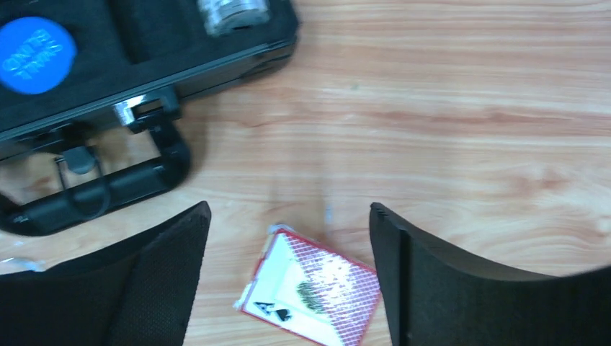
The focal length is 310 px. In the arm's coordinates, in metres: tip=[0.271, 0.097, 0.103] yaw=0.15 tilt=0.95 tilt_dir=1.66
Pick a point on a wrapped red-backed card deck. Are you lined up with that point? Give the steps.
Wrapped red-backed card deck: pixel (308, 297)
Spot straight below the gripper: (286, 206)
Gap right in the image ≈ 0.015 m
Gap up in the image ≈ -0.063 m
Image right, in the arm's axes = (cos(yaw), sin(yaw)) = (cos(0.15), sin(0.15)) = (0.989, 0.149)
Image up, in the arm's axes = (-sin(yaw), cos(yaw)) = (-0.149, 0.989)
Move = gap right × image right + gap up × image up = 0.015 × (0.989, 0.149) + (-0.063) × (-0.149, 0.989) = (0.024, -0.060) m
New position = tip + move = (0.271, 0.097) + (0.024, -0.060) = (0.295, 0.037) m
Distance to move = √(0.024² + (-0.060)²) = 0.065 m
Lined up (within 0.02 m)? 0.065 ≥ 0.02, so no
